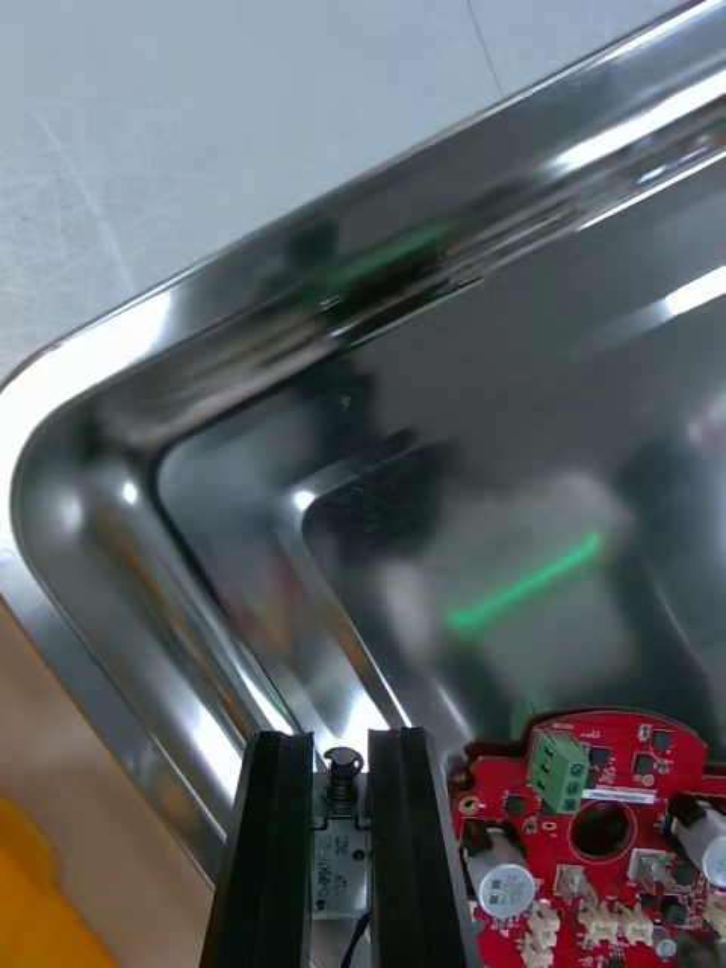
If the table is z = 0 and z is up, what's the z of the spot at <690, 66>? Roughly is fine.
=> It's 3cm up.
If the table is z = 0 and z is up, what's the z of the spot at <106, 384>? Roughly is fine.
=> It's 3cm up.
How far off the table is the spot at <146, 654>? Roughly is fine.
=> It's 2cm up.
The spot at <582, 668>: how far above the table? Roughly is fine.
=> Its height is 0cm.
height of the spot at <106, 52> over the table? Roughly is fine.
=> It's 0cm up.
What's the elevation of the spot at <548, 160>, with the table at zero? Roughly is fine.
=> Its height is 3cm.
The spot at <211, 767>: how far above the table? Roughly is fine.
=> It's 2cm up.
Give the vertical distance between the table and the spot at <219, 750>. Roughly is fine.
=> Its height is 2cm.
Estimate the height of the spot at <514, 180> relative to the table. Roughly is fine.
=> It's 3cm up.
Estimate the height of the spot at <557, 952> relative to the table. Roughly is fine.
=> Its height is 2cm.
